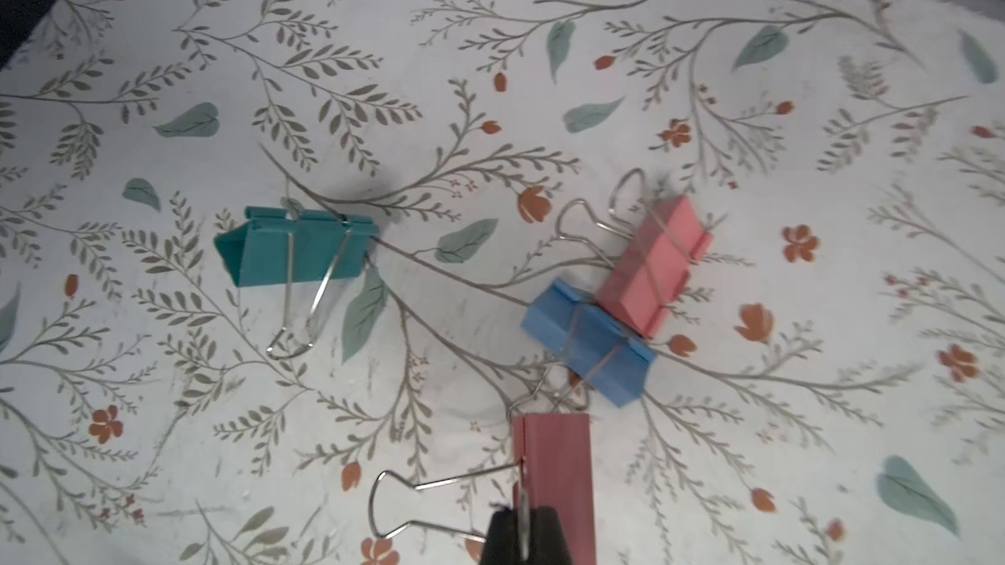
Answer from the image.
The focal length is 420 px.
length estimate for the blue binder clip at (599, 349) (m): 0.053
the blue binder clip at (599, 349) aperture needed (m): 0.025
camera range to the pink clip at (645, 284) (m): 0.166
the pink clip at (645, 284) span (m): 0.053
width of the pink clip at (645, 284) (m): 0.029
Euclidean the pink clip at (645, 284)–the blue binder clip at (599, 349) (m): 0.030
